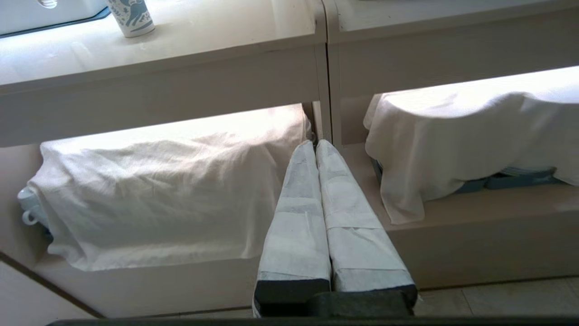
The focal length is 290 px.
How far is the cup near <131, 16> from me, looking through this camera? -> Depth: 18.5 inches.
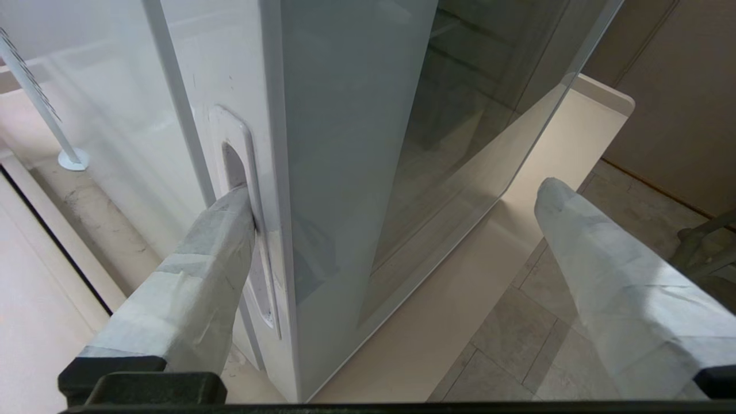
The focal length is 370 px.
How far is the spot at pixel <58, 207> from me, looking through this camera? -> Depth: 17.1 inches.
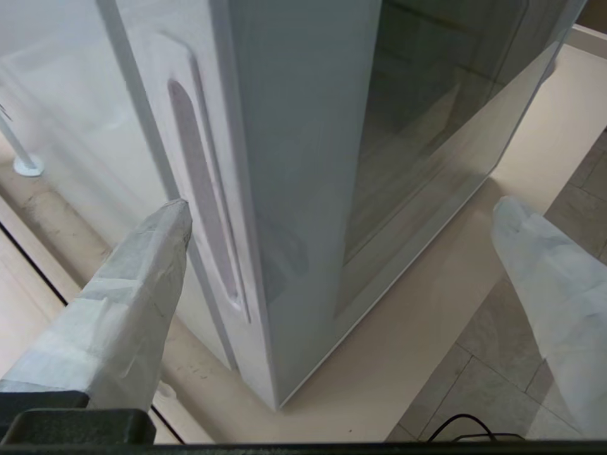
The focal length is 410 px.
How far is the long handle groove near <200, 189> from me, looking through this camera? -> Depth: 5.6 inches.
